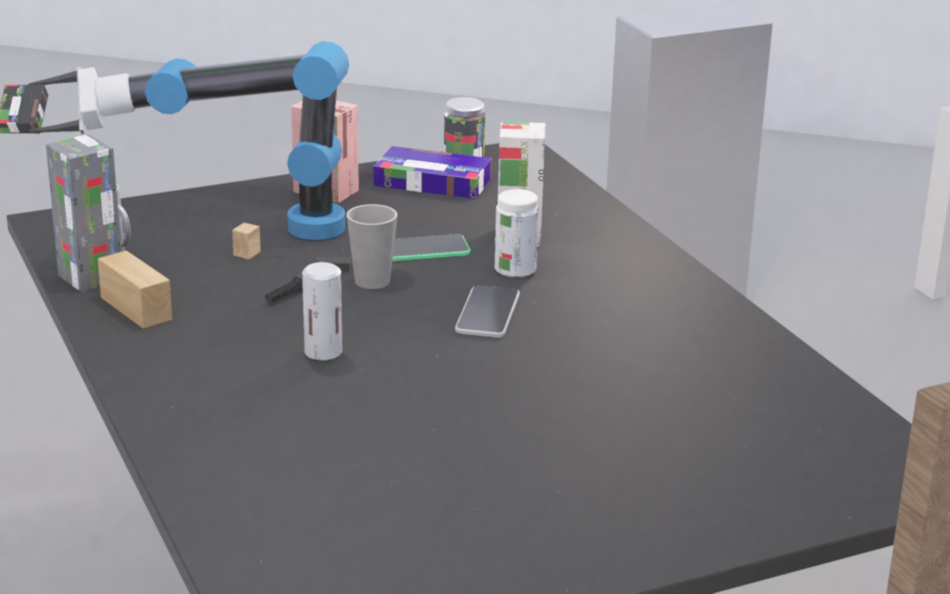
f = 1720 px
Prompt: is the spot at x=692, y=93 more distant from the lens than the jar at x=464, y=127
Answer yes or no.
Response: yes

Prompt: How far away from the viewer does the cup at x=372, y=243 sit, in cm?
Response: 261cm

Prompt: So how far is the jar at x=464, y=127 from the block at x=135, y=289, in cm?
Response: 79cm

